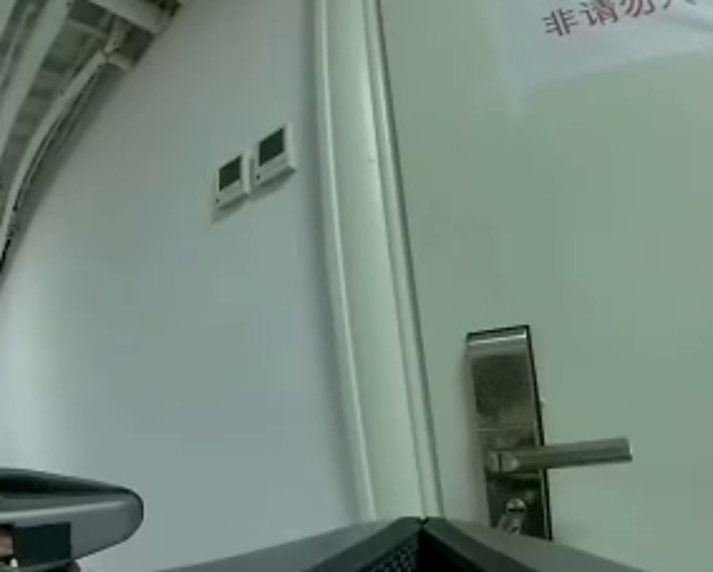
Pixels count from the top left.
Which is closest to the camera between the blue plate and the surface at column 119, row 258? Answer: not in frame
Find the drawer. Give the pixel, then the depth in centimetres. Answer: not visible
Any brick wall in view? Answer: nope
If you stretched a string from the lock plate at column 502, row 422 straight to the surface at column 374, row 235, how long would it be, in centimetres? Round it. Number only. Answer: 27
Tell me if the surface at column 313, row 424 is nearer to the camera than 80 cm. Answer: yep
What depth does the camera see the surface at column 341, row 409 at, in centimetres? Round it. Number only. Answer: 49
